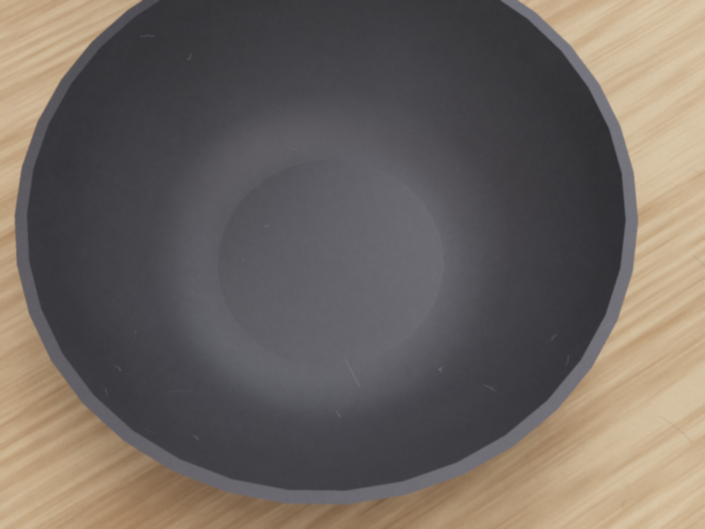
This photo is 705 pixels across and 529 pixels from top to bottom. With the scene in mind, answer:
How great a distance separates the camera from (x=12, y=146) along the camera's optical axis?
337mm

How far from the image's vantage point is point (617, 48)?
0.347m

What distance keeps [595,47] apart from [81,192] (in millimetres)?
159

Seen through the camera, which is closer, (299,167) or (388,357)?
(388,357)

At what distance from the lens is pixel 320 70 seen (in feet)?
1.075

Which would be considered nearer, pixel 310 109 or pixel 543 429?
pixel 543 429

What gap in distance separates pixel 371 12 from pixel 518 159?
5.8 centimetres

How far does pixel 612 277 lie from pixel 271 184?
0.340 ft

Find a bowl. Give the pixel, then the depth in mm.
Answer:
(325, 237), 319 mm

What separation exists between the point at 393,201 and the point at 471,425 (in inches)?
3.00

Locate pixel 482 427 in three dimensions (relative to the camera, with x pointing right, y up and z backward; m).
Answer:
(0.031, -0.039, -0.271)

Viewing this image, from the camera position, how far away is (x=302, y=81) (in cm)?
32.8

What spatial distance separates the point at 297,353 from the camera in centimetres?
30.6

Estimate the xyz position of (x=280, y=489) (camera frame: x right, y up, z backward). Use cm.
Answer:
(-1.6, -4.9, -25.1)

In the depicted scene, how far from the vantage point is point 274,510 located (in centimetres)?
29.4

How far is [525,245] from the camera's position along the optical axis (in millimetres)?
307

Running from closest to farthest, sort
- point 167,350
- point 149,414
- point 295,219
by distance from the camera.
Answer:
point 149,414, point 167,350, point 295,219

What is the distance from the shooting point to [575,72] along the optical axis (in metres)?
0.293
